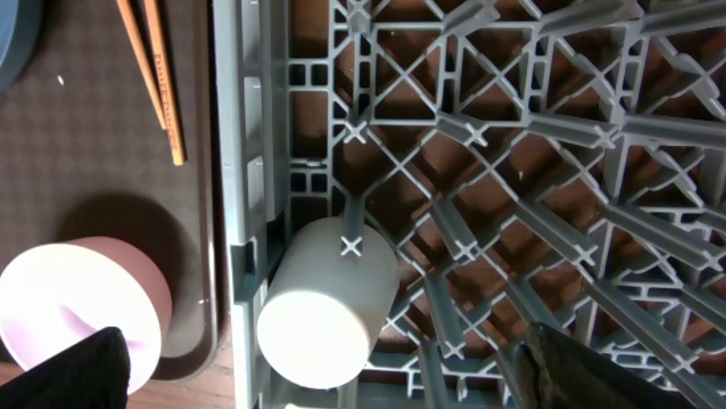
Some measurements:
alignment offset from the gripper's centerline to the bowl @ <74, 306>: left 19 cm, down 14 cm
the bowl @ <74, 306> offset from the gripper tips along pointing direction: 20 cm
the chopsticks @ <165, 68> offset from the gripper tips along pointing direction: 21 cm
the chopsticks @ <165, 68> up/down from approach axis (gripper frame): up 4 cm
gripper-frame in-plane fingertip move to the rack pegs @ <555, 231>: right 13 cm, down 4 cm
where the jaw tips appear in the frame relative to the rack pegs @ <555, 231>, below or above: below
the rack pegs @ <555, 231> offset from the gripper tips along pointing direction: 14 cm
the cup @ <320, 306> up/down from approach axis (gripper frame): down 6 cm
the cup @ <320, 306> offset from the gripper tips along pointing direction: 10 cm
